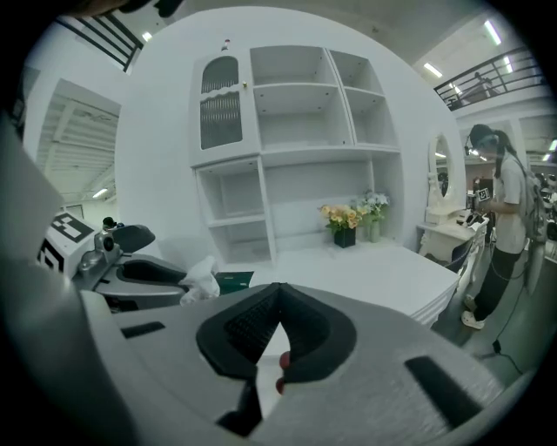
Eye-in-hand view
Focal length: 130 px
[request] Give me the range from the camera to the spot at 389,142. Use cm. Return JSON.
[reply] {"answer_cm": 54.4}
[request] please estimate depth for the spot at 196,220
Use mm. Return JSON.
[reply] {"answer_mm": 789}
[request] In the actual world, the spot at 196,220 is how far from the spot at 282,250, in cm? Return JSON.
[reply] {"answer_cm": 60.7}
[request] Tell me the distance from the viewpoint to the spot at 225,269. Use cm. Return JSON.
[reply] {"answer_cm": 63.4}
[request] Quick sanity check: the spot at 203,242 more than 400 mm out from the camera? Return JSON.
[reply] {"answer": true}
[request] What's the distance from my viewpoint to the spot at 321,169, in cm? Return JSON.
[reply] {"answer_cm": 75.9}
